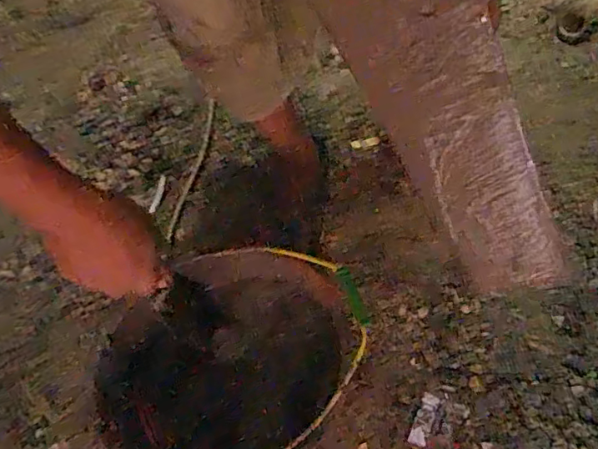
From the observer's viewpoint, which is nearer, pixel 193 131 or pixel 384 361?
pixel 384 361

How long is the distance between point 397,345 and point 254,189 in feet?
1.288

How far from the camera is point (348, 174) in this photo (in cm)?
96.1

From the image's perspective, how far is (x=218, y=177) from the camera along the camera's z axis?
39.24 inches

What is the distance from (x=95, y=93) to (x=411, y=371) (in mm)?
820

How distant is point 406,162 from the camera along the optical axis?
938 mm

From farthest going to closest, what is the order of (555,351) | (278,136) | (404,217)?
(278,136), (404,217), (555,351)

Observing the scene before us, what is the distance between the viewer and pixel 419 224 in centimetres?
88.0

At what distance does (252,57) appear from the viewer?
40.33 inches

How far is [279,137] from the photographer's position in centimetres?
101.1

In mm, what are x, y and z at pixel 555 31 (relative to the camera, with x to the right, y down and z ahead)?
(501, -378, 986)

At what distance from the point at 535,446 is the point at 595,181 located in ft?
1.538

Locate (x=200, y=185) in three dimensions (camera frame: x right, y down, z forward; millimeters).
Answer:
(-175, -69, 990)

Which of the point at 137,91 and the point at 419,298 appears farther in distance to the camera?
the point at 137,91

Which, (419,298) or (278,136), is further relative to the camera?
(278,136)

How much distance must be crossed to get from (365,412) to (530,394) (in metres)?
0.251

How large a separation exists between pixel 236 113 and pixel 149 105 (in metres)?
0.176

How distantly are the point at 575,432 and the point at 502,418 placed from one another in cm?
10.7

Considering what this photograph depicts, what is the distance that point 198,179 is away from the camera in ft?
3.254

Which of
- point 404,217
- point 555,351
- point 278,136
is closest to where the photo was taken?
point 555,351

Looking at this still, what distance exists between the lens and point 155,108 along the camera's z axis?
1072mm

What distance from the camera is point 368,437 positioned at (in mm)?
761

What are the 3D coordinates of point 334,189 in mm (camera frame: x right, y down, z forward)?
(66, -63, 954)
